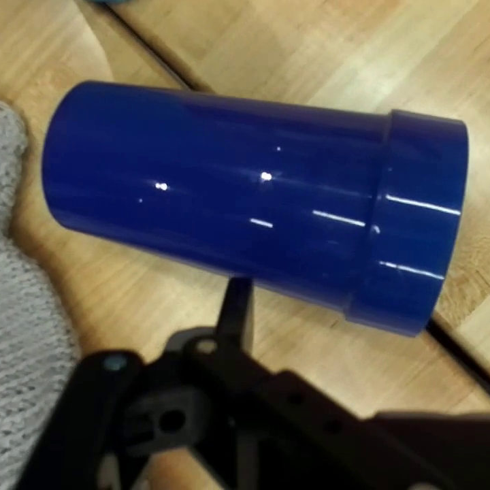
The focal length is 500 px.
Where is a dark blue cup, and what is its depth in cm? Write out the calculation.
Position in the image: (247, 197)
Opposite edges: (44, 143), (456, 233)
Size in the image = √((456 - 44)² + (233 - 143)²) = 422 px
Real size ≈ 15.3 cm
Depth = focal length · real size / size in the image = 500 · 15.3 / 422 = 18.1 cm
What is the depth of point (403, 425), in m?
0.092
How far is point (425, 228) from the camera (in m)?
0.157
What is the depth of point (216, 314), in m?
0.253
